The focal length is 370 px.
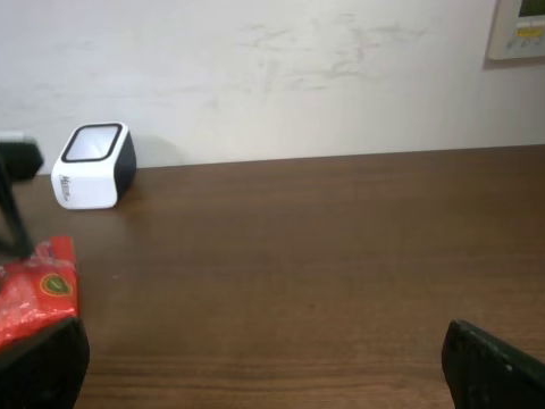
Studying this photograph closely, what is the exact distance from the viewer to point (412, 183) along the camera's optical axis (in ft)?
1.75

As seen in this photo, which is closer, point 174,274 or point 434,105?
point 174,274

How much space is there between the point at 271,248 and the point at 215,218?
0.337 feet

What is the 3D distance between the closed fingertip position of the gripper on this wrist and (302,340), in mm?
223

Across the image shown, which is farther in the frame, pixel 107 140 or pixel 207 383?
pixel 107 140

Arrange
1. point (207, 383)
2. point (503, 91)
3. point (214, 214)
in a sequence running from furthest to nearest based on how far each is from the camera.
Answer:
point (503, 91) → point (214, 214) → point (207, 383)

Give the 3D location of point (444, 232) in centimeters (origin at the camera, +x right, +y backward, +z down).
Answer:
(19.6, -42.4, 3.2)

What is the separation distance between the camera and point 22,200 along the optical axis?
556mm

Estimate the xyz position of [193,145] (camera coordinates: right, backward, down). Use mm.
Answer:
(-135, -626, -100)

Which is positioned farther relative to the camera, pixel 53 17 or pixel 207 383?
pixel 53 17

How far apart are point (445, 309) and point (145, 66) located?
0.52 meters

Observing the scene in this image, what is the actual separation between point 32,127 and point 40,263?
362mm

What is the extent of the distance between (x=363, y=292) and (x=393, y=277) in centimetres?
3.8

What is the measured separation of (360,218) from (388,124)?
0.762ft

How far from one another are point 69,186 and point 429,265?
1.522 feet

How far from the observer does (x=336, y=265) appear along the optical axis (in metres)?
0.38

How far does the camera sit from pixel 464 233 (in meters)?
0.42

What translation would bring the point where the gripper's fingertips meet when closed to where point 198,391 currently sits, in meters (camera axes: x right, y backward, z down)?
(-0.052, -0.173, 0.102)

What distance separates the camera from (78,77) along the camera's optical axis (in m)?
0.56

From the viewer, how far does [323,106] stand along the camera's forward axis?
0.60m

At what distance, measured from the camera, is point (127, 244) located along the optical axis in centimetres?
43.8

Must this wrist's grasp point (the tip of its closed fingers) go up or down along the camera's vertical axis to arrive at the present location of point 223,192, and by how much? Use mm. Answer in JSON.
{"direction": "up", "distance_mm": 52}

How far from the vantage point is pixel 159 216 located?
490 millimetres

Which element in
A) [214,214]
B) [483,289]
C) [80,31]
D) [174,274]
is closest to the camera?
[483,289]

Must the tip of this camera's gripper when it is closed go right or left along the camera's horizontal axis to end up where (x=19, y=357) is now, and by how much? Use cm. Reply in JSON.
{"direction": "left", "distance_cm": 4.6}

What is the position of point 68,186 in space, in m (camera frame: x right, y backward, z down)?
(-0.281, -0.499, -0.024)

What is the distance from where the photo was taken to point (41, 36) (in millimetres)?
534
